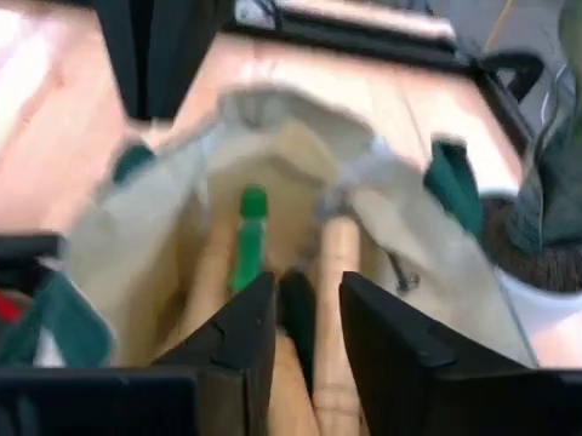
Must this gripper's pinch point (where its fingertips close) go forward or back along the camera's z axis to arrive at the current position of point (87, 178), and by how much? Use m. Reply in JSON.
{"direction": "forward", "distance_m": 0.186}

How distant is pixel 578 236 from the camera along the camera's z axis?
21.5cm

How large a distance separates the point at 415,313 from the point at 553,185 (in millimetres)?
168

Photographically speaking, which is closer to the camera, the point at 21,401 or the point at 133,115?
the point at 21,401

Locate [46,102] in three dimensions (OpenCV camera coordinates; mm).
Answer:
(-220, -104, 339)

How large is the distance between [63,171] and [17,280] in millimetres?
124

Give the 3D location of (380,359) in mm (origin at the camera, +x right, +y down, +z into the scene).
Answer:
(17, 28, 78)

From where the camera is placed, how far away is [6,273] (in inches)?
7.70

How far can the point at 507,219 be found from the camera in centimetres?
25.1

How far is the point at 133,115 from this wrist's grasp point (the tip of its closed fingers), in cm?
7.0

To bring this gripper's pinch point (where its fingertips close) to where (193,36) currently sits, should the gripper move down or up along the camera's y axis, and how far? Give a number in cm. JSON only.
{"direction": "up", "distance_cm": 7.2}

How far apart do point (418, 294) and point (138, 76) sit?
12.0 cm

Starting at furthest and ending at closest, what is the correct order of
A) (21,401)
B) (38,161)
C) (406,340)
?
(38,161)
(406,340)
(21,401)

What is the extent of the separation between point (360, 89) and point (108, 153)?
0.301 metres

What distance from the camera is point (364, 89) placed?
0.480 metres

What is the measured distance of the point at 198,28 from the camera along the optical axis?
115 mm

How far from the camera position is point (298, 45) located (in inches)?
20.04

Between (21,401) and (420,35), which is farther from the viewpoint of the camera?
(420,35)

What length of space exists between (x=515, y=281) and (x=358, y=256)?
123 mm

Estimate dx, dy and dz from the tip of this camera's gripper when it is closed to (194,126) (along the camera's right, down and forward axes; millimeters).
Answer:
(-92, -103, 248)

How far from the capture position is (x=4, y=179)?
0.911 feet

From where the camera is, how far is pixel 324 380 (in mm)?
142

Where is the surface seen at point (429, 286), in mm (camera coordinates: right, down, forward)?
(51, 25, 148)

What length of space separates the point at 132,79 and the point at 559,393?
11.6 centimetres

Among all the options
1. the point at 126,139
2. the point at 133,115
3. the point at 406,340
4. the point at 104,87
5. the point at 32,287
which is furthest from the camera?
the point at 104,87

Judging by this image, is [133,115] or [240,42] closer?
[133,115]

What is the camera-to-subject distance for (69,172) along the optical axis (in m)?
0.296
